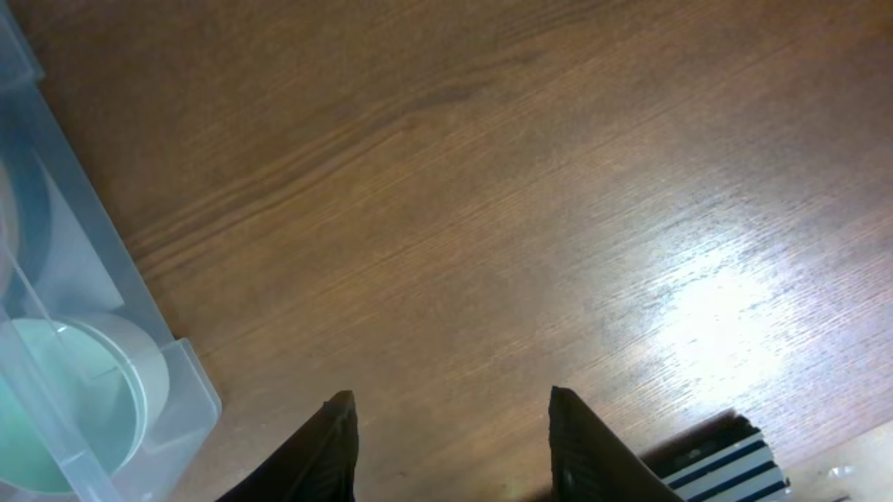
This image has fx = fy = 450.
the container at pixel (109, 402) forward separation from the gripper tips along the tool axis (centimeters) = 16
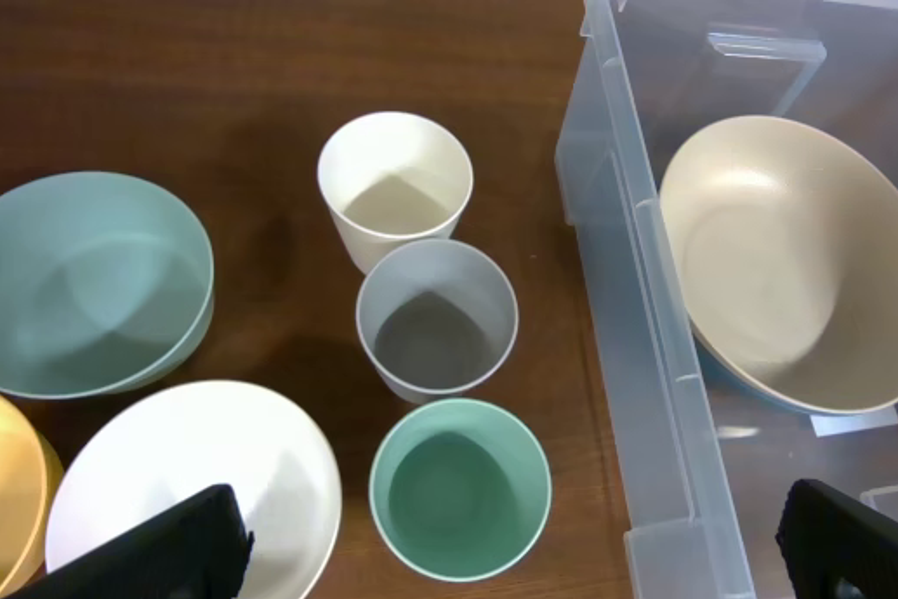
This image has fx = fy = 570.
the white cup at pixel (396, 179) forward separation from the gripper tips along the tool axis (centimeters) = 28
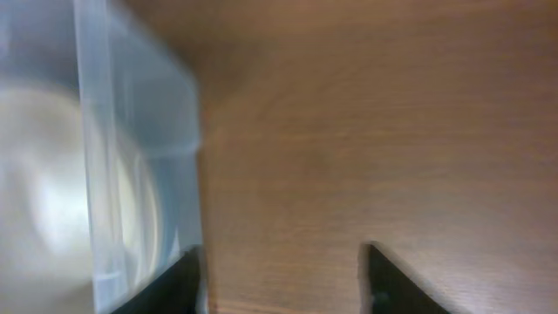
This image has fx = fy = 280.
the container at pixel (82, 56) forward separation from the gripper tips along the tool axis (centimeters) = 6
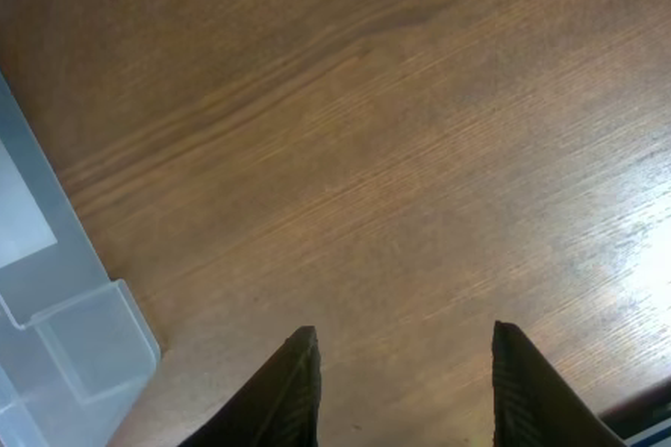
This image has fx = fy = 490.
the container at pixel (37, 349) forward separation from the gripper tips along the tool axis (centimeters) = 19
